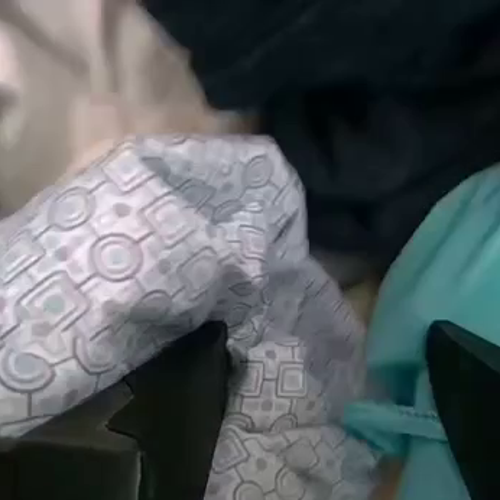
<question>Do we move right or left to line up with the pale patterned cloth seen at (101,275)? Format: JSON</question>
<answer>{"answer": "left"}</answer>
